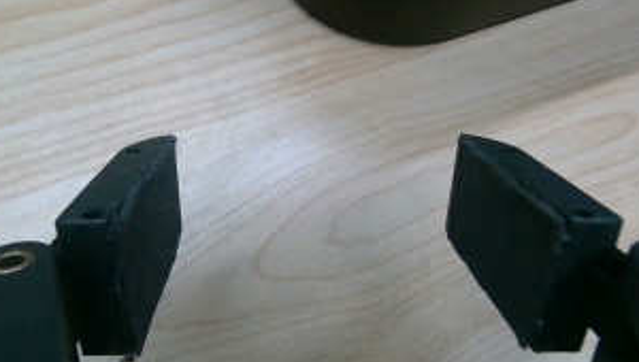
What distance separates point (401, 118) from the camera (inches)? 5.6
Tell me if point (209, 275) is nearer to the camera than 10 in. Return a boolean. true
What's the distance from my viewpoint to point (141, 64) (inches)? 5.7
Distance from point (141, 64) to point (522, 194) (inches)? 4.6
